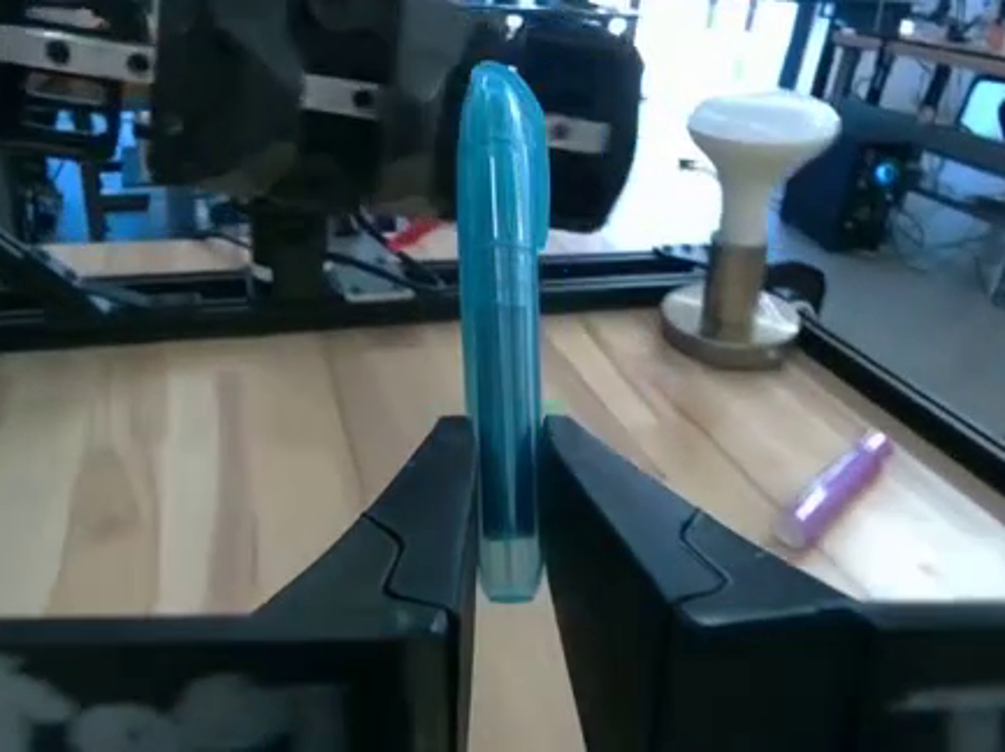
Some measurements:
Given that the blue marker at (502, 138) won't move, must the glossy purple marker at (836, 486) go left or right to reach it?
Left
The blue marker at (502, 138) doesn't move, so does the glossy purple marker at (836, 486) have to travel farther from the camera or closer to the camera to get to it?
Closer
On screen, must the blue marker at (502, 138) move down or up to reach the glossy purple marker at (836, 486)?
Down
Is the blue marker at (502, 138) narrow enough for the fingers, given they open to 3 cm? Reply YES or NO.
YES
